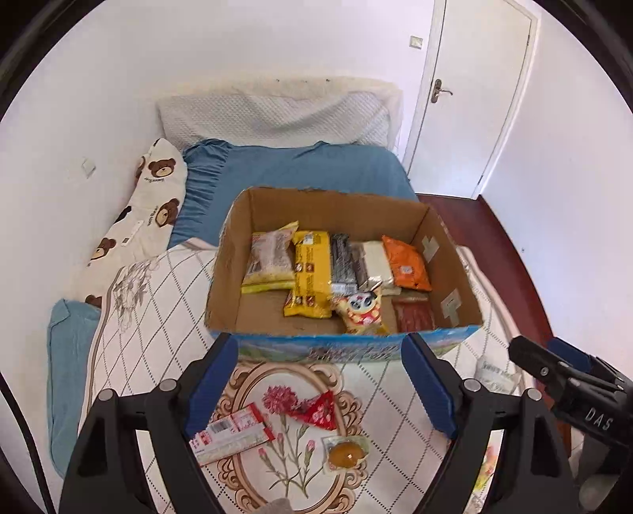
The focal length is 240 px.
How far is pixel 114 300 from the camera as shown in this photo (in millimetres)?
379

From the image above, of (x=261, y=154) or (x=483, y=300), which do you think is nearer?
(x=483, y=300)

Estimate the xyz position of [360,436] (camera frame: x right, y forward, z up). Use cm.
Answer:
(5.8, 26.6, -22.6)

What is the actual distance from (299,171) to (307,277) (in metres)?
0.983

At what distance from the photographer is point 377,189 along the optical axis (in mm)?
1109

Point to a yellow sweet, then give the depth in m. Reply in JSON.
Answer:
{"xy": [346, 453], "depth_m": 0.250}

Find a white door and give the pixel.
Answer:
[475,79]

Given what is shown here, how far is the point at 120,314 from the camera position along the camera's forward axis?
360 millimetres

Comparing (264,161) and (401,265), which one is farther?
(264,161)

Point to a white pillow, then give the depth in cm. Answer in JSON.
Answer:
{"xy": [277, 115], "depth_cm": 122.8}

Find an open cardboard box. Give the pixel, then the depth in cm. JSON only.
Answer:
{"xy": [447, 257], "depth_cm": 35.3}

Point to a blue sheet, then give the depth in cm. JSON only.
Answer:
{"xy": [301, 166], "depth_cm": 122.6}

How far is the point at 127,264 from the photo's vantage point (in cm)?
76.8

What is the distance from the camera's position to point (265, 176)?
45.89 inches

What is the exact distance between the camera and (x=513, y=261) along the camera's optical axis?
1.504 meters

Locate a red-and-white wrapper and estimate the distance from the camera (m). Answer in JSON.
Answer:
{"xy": [234, 433], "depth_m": 0.259}

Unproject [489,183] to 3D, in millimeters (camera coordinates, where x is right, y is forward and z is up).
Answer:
(1581, 1718, 773)

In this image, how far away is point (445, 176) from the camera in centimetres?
174.5

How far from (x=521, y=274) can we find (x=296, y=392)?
199.7cm

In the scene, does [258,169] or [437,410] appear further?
[258,169]

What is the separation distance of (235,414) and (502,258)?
202.0cm

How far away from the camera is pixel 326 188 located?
1.120 meters

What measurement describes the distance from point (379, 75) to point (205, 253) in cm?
144.4
